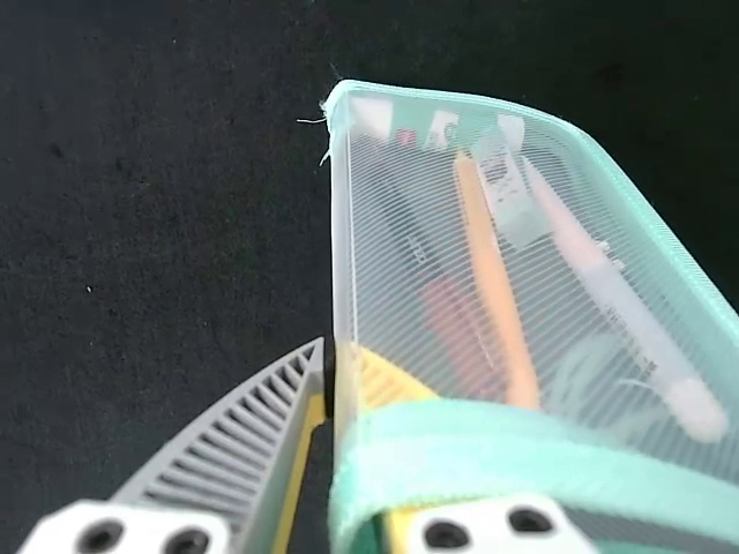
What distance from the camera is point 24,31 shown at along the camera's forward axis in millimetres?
264

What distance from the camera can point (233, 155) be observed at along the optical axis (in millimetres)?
262

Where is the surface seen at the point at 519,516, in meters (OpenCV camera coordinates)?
(0.022, 0.033, 0.071)

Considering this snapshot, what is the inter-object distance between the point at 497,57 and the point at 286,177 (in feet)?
0.39

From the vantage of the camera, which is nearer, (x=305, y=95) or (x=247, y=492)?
(x=247, y=492)

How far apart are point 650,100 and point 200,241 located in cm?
23.3

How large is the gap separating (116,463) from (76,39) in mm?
215

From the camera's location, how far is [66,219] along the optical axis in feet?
0.87

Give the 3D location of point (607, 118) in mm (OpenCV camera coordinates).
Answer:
(123, -74, 258)

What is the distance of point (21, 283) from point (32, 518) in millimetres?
123

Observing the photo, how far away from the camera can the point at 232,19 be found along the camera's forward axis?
26.1cm

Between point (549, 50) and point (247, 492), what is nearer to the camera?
point (247, 492)

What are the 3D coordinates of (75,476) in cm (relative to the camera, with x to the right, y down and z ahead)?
(-14.5, 10.6, 27.0)

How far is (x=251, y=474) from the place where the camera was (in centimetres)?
8.8

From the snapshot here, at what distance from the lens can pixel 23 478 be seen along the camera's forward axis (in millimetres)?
271

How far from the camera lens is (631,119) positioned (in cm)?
25.8

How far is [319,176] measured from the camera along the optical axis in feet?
0.86

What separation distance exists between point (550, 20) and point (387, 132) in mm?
102

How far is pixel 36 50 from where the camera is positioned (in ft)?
0.87

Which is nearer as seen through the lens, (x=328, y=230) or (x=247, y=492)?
(x=247, y=492)

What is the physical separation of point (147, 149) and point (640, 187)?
0.804ft
